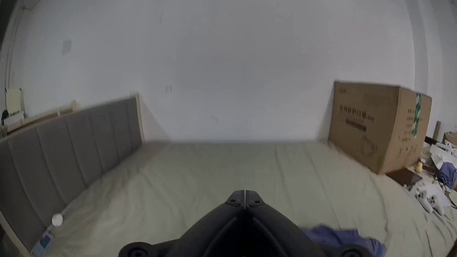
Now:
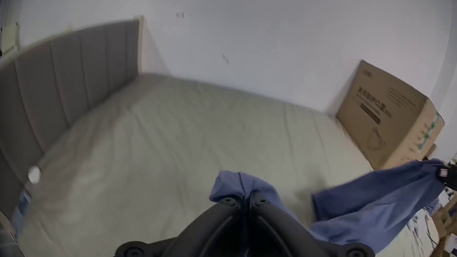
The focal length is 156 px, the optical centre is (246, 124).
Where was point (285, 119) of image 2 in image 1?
[276, 157]
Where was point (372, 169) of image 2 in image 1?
[372, 173]
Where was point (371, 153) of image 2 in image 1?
[368, 159]
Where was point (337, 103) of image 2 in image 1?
[326, 127]
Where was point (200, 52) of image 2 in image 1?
[192, 116]
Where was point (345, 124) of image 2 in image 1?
[338, 143]
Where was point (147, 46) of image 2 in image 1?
[146, 118]
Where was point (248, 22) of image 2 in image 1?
[224, 81]
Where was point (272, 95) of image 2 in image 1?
[262, 139]
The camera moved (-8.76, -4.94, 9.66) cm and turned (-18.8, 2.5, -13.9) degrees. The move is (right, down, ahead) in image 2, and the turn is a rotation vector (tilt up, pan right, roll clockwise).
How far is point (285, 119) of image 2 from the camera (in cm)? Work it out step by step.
In image 1: (276, 157)
Lens distortion: small
Without the rotation = (276, 157) rotated by (18.8, -2.5, 13.9) degrees = (266, 111)
Shift in x = 266 - 285 = -19 px
Pixels from centre = 266 - 246 = 20 px
Depth = (focal length · move right - pixels from centre · move ahead) / shift = (156 · (-8.76) - 20 · 9.66) / (-19) = (-1366.56 - 193.2) / (-19) = -1559.76 / (-19) = 82.1 cm
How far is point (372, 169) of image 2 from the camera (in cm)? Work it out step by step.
In image 1: (372, 173)
Lens distortion: too large to triangulate
Depth by eye ≈ 65.6 cm
